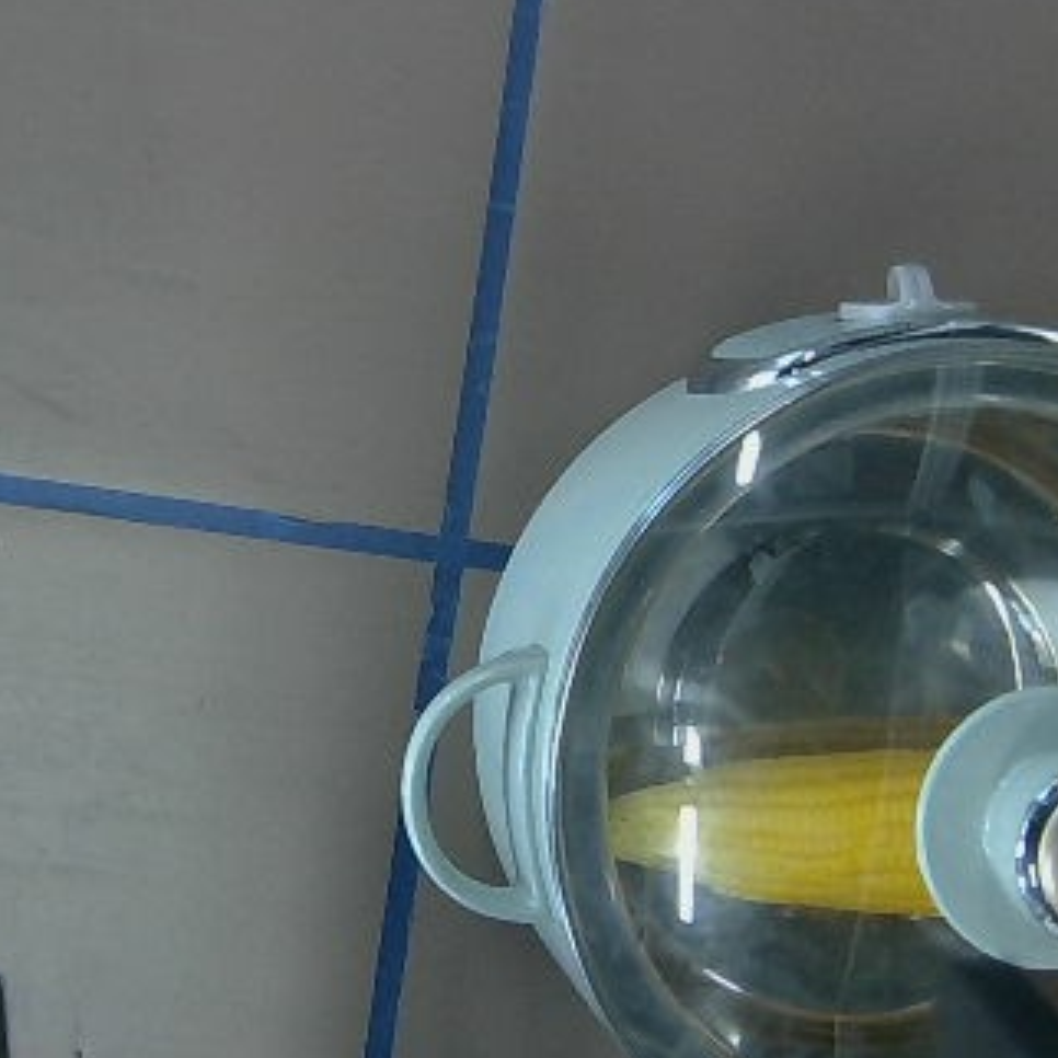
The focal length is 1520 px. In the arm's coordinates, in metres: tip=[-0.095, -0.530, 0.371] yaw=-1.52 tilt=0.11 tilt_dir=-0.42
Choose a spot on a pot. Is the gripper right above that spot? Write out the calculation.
Pot: at (596, 648)
Going straight down, the gripper lands at: (326, 613)
Gap right in the picture: about 0.066 m
Gap up in the picture: about 0.005 m (as if seen from straight overhead; perspective puts the point's pixel below the landing spot)
Picture right, in the arm's axes = (cos(yaw), sin(yaw)) = (cos(-1.52), sin(-1.52)) = (0.051, -0.999)
Picture up, in the arm's axes = (-sin(yaw), cos(yaw)) = (0.999, 0.051)
Move = gap right * picture right + gap up * picture up = 0.066 * (0.051, -0.999) + 0.005 * (0.999, 0.051) = (0.008, -0.066) m
New position = tip + move = (-0.095, -0.530) + (0.008, -0.066) = (-0.087, -0.596) m
Length of the move = sqrt(0.008^2 + (-0.066)^2) = 0.066 m
Lined up (within 0.02 m)? 0.066 >= 0.02, so no
